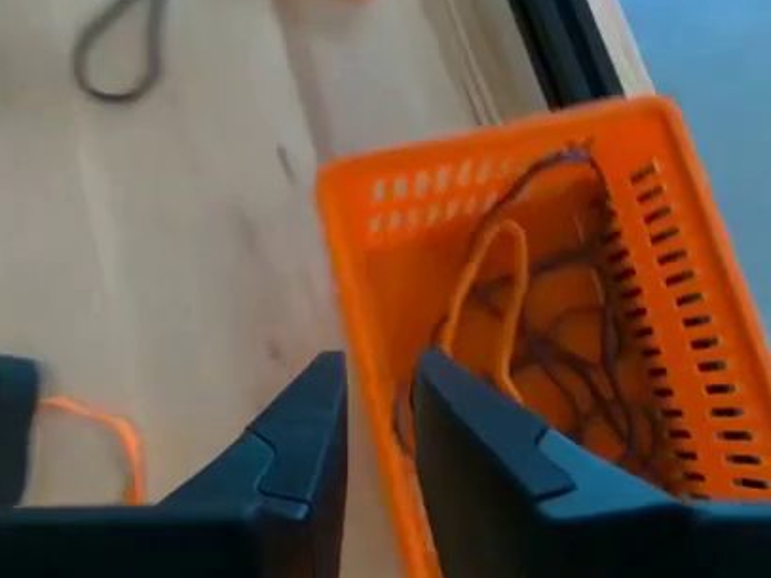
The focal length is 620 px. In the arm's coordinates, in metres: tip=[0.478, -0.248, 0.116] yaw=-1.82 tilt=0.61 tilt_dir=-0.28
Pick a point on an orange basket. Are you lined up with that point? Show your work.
Orange basket: pixel (407, 196)
Spot straight below the gripper: (364, 392)
Offset right in the picture ≈ 0.015 m
Offset up in the picture ≈ 0.063 m
Picture right, in the arm's axes = (cos(yaw), sin(yaw)) = (cos(-1.82), sin(-1.82)) = (-0.247, -0.969)
Picture up, in the arm's axes = (-sin(yaw), cos(yaw)) = (0.969, -0.247)
Move = offset right × picture right + offset up × picture up = 0.015 × (-0.247, -0.969) + 0.063 × (0.969, -0.247) = (0.057, -0.030) m
New position = tip + move = (0.478, -0.248) + (0.057, -0.030) = (0.535, -0.278) m
Length of the move = √(0.057² + (-0.030)²) = 0.064 m
Lined up (within 0.02 m)? 0.064 ≥ 0.02, so no
